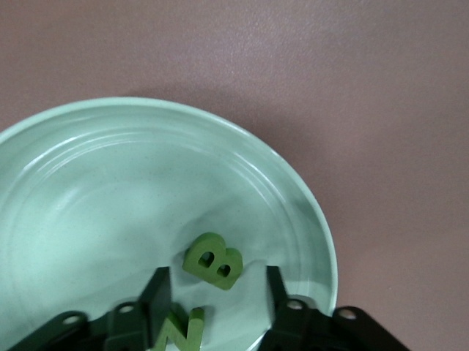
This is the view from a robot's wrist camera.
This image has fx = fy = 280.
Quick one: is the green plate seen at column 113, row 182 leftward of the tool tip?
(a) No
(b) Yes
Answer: (b) Yes
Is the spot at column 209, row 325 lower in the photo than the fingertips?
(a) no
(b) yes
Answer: (b) yes
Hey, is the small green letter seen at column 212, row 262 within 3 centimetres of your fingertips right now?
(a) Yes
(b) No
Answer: (a) Yes
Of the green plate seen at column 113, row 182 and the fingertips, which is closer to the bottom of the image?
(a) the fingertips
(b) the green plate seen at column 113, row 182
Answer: (a) the fingertips
